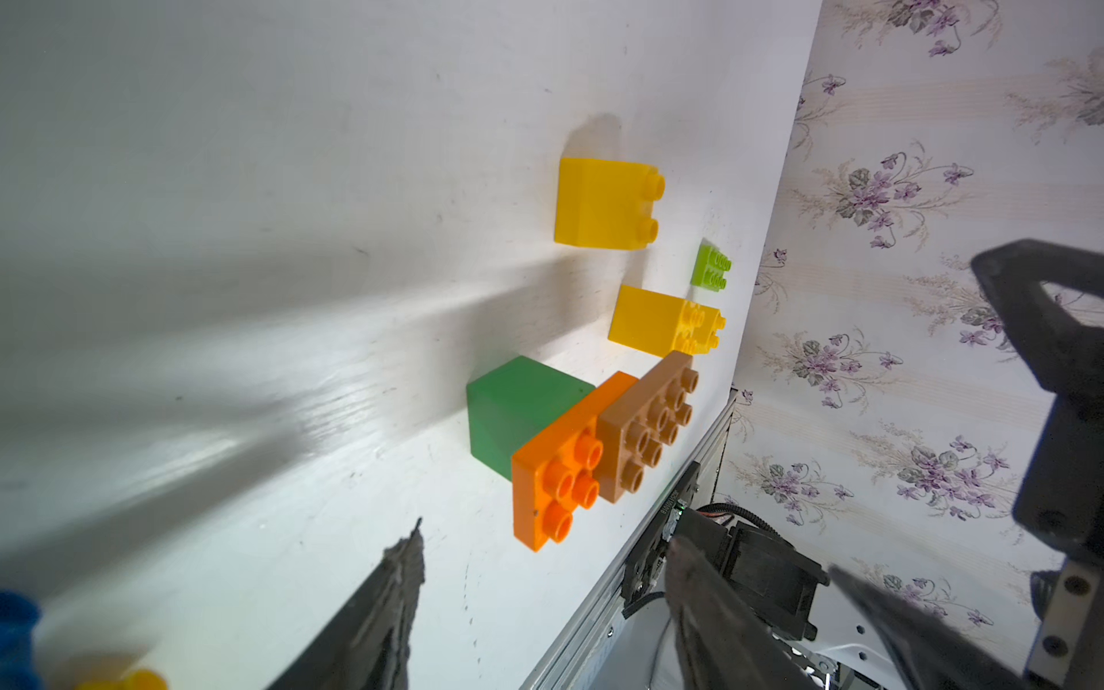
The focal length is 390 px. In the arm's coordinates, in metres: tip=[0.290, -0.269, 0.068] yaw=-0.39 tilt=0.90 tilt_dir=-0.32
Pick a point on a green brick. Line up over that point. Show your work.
Green brick: pixel (521, 406)
Where the gripper would land: (403, 452)
Gap right in the picture ≈ 0.034 m
Gap up in the picture ≈ 0.010 m
Picture right, in the arm's axes = (cos(yaw), sin(yaw)) = (cos(-0.39), sin(-0.39)) = (0.925, -0.380)
Picture up, in the arm's axes = (-sin(yaw), cos(yaw)) = (0.380, 0.925)
Move = gap right · picture right + gap up · picture up = 0.034 · (0.925, -0.380) + 0.010 · (0.380, 0.925) = (0.035, -0.004) m
New position = tip + move = (0.290, -0.269) + (0.035, -0.004) = (0.325, -0.273) m
Distance to move = √(0.035² + (-0.004)²) = 0.035 m
Lined up to begin with (within 0.02 m)? 0.035 ≥ 0.02, so no
